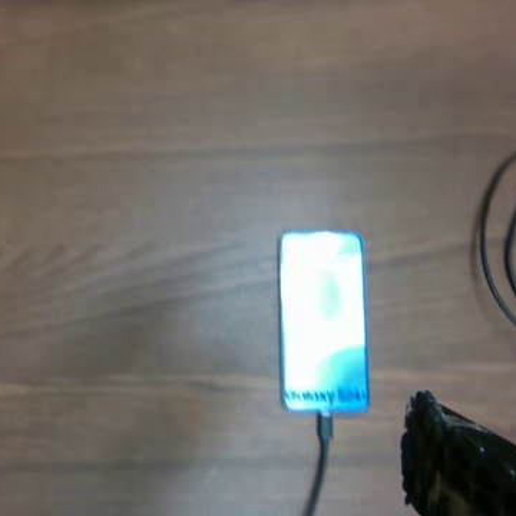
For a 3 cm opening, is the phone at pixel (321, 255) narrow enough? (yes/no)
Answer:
No.
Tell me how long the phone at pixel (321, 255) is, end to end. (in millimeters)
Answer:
around 159 mm
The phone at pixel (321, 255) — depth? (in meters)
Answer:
The camera is 0.420 m from the phone at pixel (321, 255).
